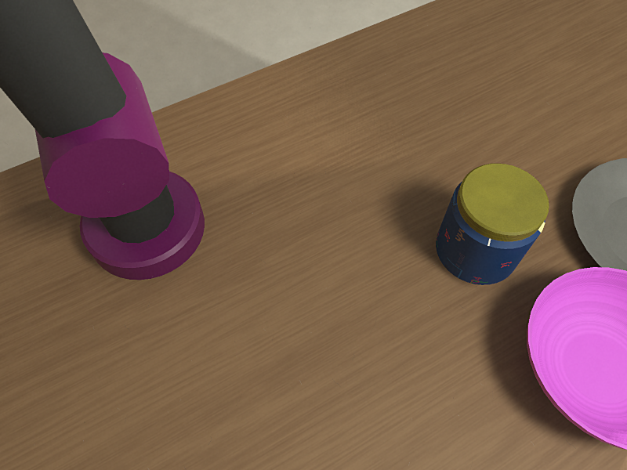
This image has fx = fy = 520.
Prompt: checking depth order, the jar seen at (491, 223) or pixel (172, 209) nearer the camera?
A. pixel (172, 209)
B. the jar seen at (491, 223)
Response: B.

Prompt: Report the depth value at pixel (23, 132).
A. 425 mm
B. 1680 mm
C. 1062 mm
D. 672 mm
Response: B.

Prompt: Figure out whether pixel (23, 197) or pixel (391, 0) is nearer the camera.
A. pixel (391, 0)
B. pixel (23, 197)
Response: B.

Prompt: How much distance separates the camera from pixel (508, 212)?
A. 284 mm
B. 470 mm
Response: B.

